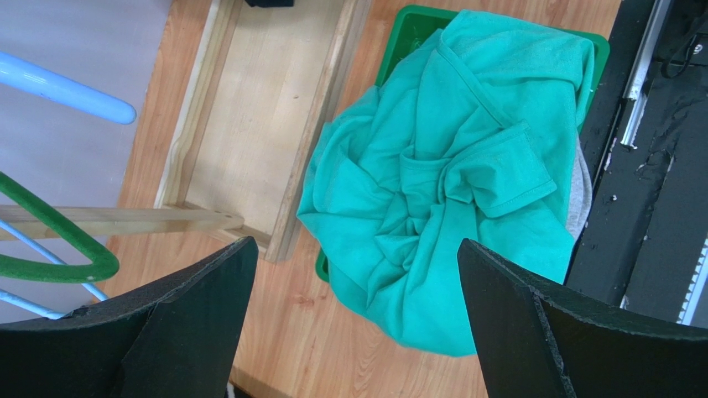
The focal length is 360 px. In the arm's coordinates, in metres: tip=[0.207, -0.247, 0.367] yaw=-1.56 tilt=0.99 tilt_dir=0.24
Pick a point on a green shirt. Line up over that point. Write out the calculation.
Green shirt: pixel (440, 182)
Spot straight below the gripper: (422, 238)
Error right in the image ≈ 0.013 m
Error up in the image ≈ 0.052 m
Image right, in the arm's axes = (cos(yaw), sin(yaw)) = (cos(-1.56), sin(-1.56)) = (0.011, -1.000)
Image up, in the arm's axes = (-sin(yaw), cos(yaw)) = (1.000, 0.011)
Move = error right * image right + error up * image up = 0.013 * (0.011, -1.000) + 0.052 * (1.000, 0.011) = (0.052, -0.012) m
New position = tip + move = (0.207, -0.247) + (0.052, -0.012) = (0.259, -0.259) m
Length of the move = sqrt(0.052^2 + (-0.012)^2) = 0.053 m
Lined up before the move (within 0.02 m)? 0.053 >= 0.02, so no
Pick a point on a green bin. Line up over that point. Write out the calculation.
Green bin: pixel (407, 20)
Spot straight below the gripper: (422, 238)
Error right in the image ≈ -0.037 m
Error up in the image ≈ 0.276 m
Image right, in the arm's axes = (cos(yaw), sin(yaw)) = (cos(-1.56), sin(-1.56)) = (0.011, -1.000)
Image up, in the arm's axes = (-sin(yaw), cos(yaw)) = (1.000, 0.011)
Move = error right * image right + error up * image up = -0.037 * (0.011, -1.000) + 0.276 * (1.000, 0.011) = (0.276, 0.040) m
New position = tip + move = (0.207, -0.247) + (0.276, 0.040) = (0.483, -0.207) m
Length of the move = sqrt(0.276^2 + 0.040^2) = 0.279 m
Lined up before the move (within 0.02 m)? 0.279 >= 0.02, so no
